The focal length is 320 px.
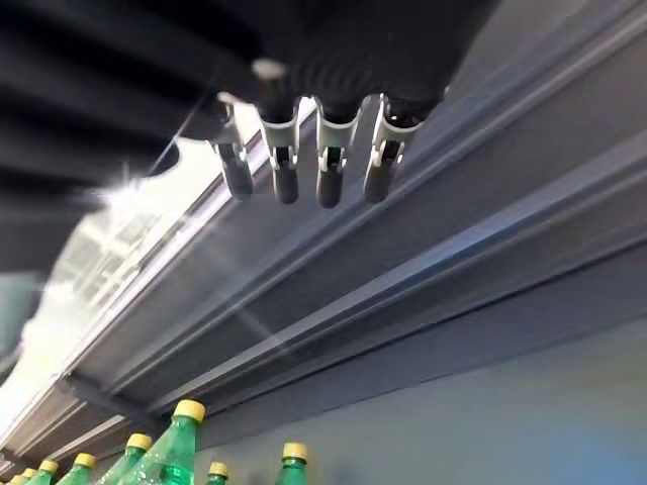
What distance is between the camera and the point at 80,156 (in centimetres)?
7.8

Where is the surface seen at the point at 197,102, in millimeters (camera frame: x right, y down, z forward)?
(-21, -29, 61)

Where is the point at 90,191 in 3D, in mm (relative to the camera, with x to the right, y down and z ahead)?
(-60, -18, 89)

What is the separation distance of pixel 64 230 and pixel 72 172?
1.32 inches

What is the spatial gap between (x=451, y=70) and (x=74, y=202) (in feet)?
0.33

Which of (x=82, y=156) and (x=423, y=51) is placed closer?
(x=423, y=51)

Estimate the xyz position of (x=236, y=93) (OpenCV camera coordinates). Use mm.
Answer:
(-14, -31, 60)

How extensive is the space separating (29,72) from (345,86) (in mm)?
53

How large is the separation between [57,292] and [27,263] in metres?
0.66

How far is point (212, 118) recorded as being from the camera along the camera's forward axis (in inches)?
2.81

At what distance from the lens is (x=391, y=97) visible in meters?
0.07

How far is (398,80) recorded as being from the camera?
0.06m

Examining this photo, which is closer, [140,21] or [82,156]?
[140,21]

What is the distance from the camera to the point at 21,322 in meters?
0.26

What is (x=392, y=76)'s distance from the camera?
6.1 cm

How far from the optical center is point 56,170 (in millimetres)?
79

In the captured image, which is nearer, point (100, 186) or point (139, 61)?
point (139, 61)

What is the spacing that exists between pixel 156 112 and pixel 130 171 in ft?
0.11

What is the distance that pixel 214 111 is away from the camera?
68 millimetres

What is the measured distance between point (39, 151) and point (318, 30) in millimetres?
67

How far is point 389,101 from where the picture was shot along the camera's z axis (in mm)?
82
